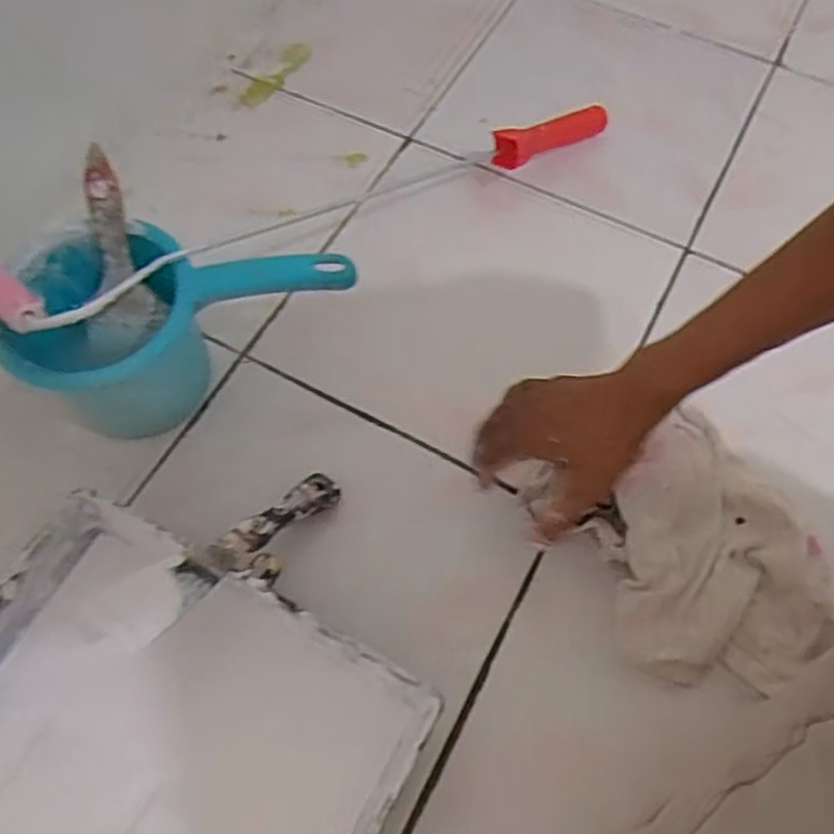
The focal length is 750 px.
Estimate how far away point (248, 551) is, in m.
0.52
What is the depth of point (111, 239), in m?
0.56
